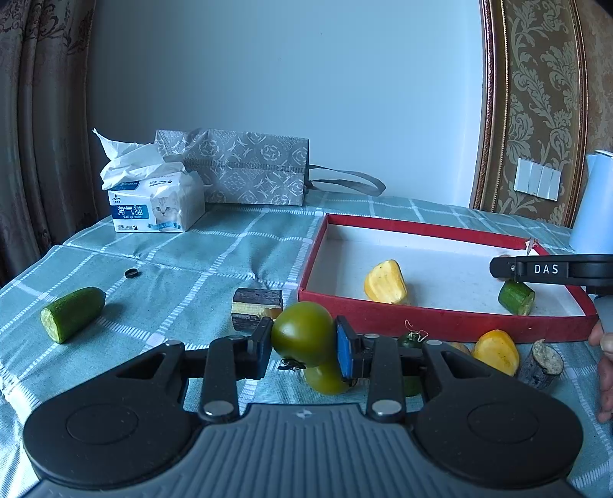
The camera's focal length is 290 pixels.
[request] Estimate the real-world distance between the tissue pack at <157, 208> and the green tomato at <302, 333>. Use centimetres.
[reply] 32.4
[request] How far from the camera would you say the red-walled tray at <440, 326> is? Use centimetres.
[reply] 19.7
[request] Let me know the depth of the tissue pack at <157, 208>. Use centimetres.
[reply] 36.2
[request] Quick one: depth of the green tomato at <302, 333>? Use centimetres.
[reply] 13.2
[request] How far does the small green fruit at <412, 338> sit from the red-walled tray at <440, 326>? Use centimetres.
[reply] 5.7
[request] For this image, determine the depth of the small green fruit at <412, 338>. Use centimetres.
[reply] 15.6
